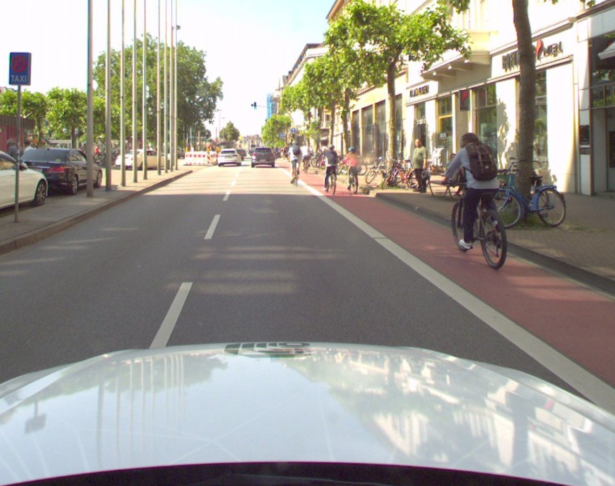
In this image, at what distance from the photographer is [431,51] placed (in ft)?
57.0

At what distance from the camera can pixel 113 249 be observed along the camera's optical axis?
799 cm

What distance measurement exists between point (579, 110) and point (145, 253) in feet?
44.4

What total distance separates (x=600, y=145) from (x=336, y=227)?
958 cm

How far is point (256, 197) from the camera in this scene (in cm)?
1553

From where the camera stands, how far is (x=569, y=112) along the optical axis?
16006mm

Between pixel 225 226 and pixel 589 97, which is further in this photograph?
pixel 589 97

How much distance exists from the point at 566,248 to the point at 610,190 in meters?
9.03

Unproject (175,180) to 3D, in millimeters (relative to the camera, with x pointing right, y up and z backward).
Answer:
(-6383, 2949, -24605)

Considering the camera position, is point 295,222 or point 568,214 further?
point 568,214

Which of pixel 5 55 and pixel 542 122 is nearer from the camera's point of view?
pixel 5 55

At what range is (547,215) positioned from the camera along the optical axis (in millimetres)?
11717

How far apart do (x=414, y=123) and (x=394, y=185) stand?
12.3 meters

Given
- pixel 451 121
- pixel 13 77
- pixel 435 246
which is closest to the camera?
pixel 435 246

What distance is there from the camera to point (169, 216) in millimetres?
11702

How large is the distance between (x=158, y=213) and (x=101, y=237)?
315 centimetres

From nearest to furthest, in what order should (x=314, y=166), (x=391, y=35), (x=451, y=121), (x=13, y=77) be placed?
(x=13, y=77) < (x=391, y=35) < (x=451, y=121) < (x=314, y=166)

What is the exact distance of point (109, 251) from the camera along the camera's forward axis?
796 cm

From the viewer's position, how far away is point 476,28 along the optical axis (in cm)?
1981

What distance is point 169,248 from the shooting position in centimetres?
803

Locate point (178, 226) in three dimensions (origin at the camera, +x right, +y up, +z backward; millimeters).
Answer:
(-2587, 338, -10317)

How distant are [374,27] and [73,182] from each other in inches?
415

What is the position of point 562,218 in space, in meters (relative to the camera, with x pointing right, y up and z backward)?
(5.12, 0.57, -11.27)
